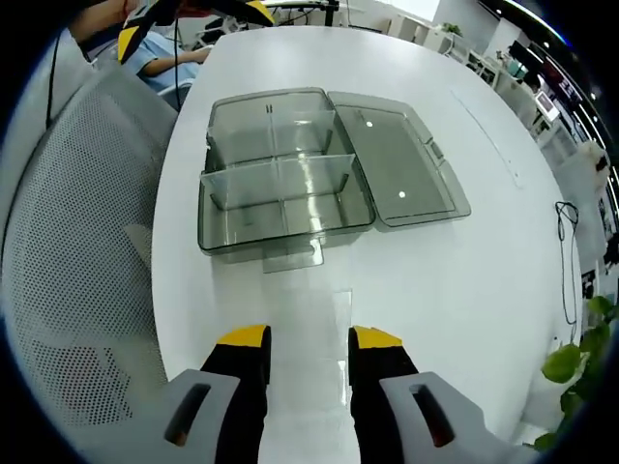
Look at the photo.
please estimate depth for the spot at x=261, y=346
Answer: 8.1 centimeters
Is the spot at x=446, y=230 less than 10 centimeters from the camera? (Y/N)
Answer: N
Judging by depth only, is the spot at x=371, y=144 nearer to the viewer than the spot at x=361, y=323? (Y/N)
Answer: N
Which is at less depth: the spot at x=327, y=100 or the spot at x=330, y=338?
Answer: The spot at x=330, y=338
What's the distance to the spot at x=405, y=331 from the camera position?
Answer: 14.8 centimeters
